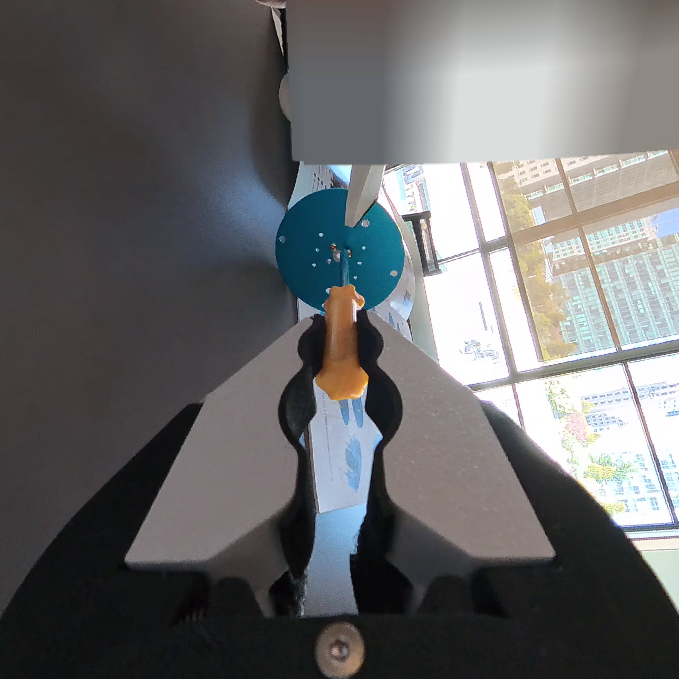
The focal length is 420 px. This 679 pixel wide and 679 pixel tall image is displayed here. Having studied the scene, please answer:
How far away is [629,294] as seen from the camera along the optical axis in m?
3.234

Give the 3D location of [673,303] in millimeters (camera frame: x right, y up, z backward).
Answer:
(2451, 263, -3084)

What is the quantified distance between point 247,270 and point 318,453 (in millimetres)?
119

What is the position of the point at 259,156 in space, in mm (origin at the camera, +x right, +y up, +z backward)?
(-53, 121, -287)

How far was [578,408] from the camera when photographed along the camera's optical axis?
3.204 meters

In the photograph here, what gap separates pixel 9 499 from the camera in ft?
0.363

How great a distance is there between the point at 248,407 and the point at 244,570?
0.035 meters

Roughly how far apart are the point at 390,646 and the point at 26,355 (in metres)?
0.126

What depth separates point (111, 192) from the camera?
0.166m

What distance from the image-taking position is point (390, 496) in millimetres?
72

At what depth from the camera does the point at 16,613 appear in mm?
57

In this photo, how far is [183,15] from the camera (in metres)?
0.243

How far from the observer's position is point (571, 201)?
142.13 inches

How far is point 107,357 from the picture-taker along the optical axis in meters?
0.147

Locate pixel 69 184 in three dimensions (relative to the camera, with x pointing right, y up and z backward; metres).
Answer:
(-0.093, 0.053, -0.151)

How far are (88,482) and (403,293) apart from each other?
1.425 ft
